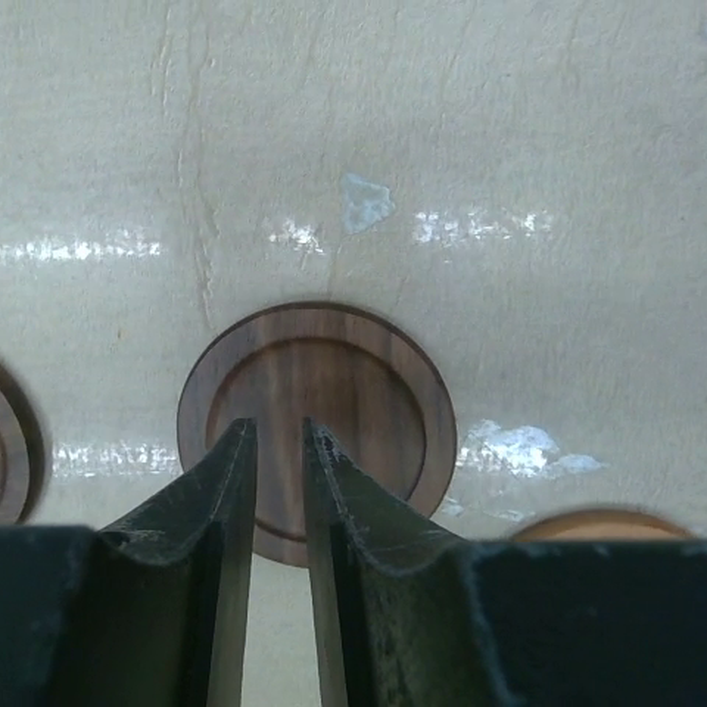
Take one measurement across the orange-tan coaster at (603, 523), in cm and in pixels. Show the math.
Physical size ≈ 4.5 cm
Opposite edges: (527, 524), (673, 522)
Size in pixels = sqrt((673 - 527)^2 + (524 - 522)^2) = 146 px
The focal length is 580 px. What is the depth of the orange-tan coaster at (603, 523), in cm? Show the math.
Depth = focal length * physical size / size in pixels = 580 * 4.5 / 146 = 17.9 cm
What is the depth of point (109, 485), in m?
0.205
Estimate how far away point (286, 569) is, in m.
0.204
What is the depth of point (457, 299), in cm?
17.7
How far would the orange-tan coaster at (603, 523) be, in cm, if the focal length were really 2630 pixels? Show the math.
Depth = focal length * physical size / size in pixels = 2630 * 4.5 / 146 = 81.1 cm
